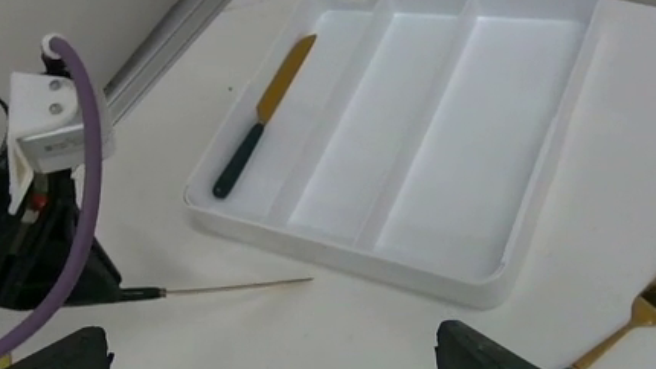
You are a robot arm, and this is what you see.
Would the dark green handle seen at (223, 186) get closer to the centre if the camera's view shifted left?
yes
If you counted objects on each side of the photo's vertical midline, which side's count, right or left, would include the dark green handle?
left
